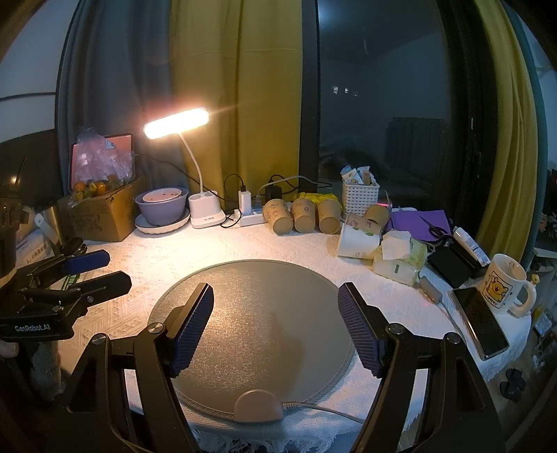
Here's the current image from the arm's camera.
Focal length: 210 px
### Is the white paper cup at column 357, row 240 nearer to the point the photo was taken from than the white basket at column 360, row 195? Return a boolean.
True

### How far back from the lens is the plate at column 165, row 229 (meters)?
About 0.535m.

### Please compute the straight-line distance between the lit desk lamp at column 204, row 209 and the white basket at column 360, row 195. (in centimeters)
About 45.0cm.

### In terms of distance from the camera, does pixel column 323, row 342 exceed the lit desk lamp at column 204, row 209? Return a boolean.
False

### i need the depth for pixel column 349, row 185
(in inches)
About 22.0in.

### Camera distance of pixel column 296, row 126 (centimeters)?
About 59.8cm.

